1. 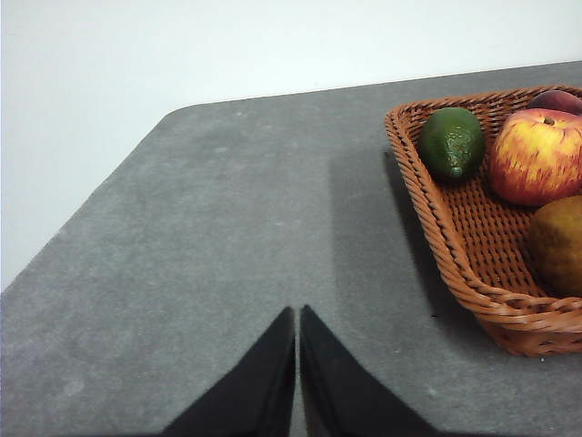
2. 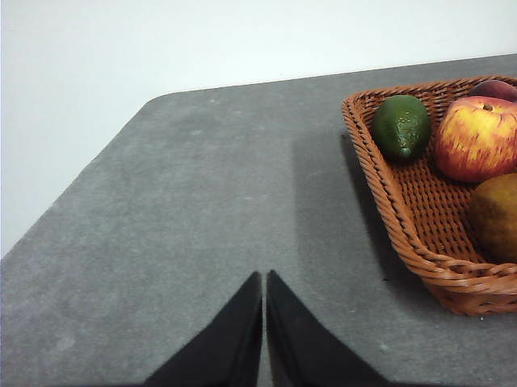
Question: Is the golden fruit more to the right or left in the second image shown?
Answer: right

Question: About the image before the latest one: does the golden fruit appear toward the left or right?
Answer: right

